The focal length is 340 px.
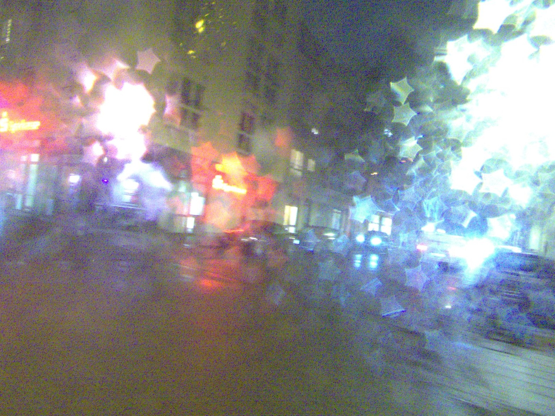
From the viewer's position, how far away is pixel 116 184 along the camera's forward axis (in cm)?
1424

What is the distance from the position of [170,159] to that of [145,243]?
4474mm

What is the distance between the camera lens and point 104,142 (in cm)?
1246

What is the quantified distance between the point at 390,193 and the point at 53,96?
38.8m

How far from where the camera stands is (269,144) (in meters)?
17.3

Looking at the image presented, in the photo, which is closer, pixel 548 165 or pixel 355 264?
pixel 355 264

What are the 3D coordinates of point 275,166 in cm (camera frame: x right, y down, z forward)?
(-10, -202, 1765)

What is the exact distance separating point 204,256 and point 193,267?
2.52 metres

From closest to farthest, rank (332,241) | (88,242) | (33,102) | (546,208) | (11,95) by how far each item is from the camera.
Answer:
(88,242) < (33,102) < (11,95) < (332,241) < (546,208)

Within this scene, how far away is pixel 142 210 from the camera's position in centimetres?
1447

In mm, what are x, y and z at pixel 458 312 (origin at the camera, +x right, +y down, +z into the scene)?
(4305, 2392, 8082)

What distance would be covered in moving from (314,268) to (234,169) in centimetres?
571

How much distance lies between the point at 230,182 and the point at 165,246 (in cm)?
720

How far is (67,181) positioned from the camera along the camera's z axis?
643 inches

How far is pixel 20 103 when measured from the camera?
1472 cm

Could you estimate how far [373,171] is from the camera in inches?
859

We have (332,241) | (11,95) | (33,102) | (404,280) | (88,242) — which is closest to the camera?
(88,242)

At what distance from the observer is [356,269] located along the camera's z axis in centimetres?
1366

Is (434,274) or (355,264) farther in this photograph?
(434,274)

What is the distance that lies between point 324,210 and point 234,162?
14.6 meters

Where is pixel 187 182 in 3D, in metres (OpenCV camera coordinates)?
(-3.47, -0.94, 13.27)

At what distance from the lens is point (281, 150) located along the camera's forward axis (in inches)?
711

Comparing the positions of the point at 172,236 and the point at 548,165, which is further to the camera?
the point at 548,165
